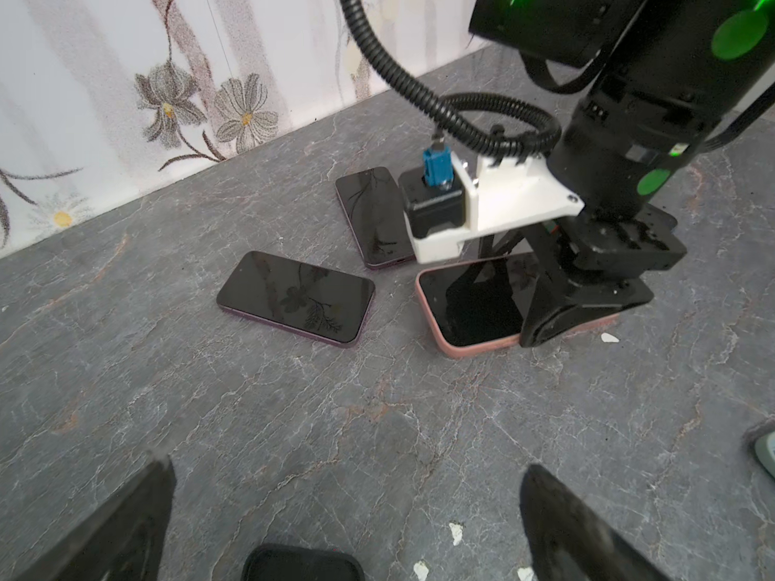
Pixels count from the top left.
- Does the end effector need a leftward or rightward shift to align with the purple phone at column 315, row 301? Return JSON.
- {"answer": "left"}
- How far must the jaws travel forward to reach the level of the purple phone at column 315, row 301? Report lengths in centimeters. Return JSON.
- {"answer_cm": 22.4}
